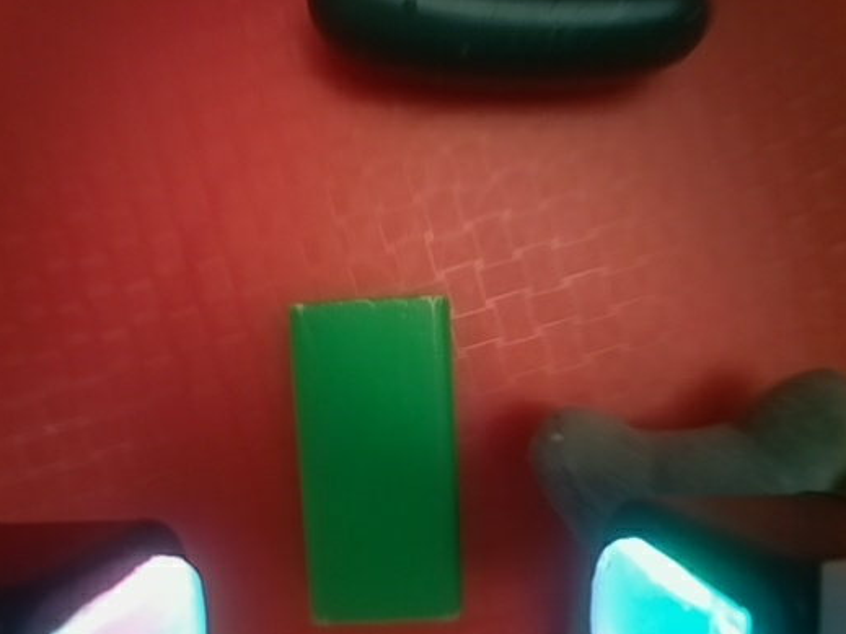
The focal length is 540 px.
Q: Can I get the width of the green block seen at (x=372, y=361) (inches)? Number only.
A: 1.1
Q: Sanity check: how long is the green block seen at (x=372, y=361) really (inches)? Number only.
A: 2.3
